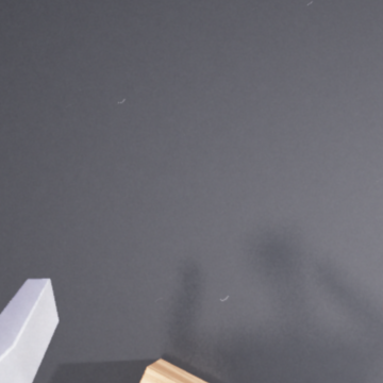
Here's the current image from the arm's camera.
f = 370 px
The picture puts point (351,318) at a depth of 25.8cm.
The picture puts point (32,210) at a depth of 31.8cm.
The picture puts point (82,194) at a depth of 31.6cm.
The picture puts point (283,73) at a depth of 32.5cm.
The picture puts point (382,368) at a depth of 24.6cm.
